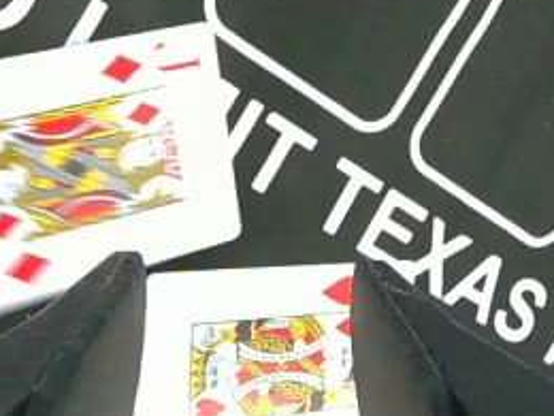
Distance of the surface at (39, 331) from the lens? It's roughly 10.4 cm from the lens.
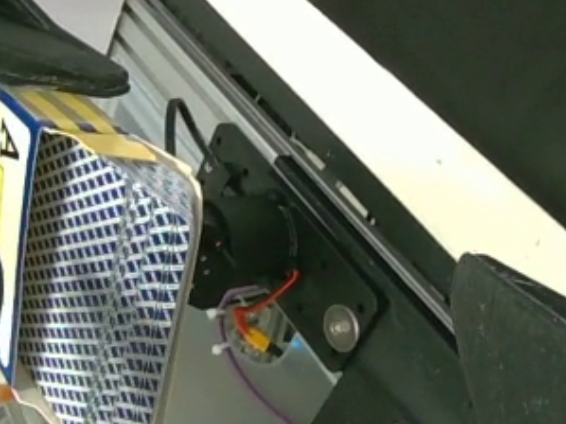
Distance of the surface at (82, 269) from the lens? It's roughly 15.6 cm from the lens.
